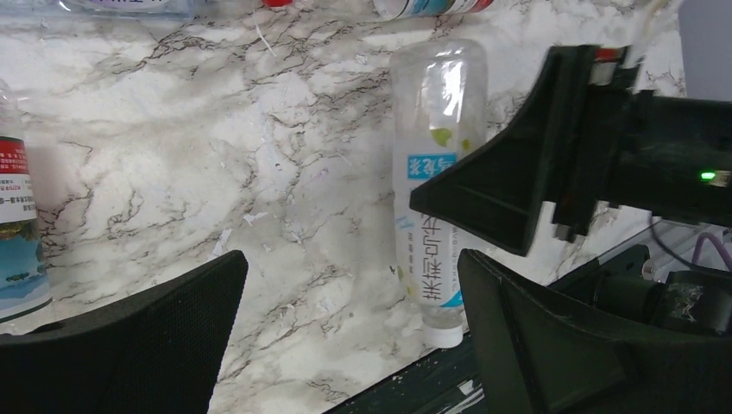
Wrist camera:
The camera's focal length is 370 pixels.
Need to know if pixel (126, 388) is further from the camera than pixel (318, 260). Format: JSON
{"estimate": false}

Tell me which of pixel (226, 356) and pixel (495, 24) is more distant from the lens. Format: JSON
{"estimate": "pixel (495, 24)"}

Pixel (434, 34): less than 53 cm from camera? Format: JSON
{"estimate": true}

